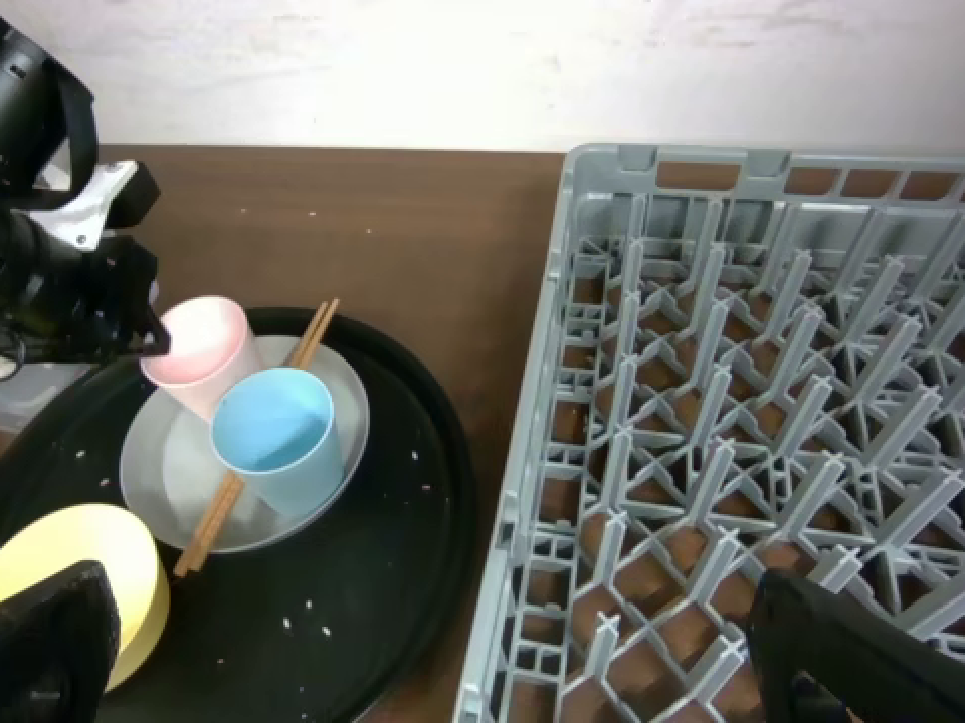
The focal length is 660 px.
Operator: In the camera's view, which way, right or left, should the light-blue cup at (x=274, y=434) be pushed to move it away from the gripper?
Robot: Left
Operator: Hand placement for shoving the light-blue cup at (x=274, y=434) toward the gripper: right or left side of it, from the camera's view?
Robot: Left
